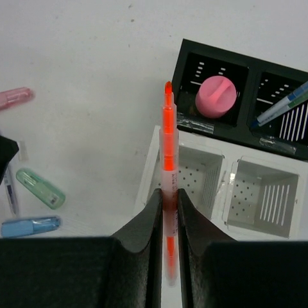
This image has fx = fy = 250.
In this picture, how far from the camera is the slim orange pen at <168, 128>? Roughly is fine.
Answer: The slim orange pen at <168, 128> is at a depth of 12 cm.
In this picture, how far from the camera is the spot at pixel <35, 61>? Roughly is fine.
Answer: The spot at pixel <35, 61> is at a depth of 44 cm.
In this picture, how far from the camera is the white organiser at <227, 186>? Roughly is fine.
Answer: The white organiser at <227, 186> is at a depth of 28 cm.
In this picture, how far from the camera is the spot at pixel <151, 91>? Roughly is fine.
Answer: The spot at pixel <151, 91> is at a depth of 43 cm.
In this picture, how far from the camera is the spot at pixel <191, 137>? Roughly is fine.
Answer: The spot at pixel <191, 137> is at a depth of 29 cm.
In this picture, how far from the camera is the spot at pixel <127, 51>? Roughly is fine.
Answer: The spot at pixel <127, 51> is at a depth of 44 cm.
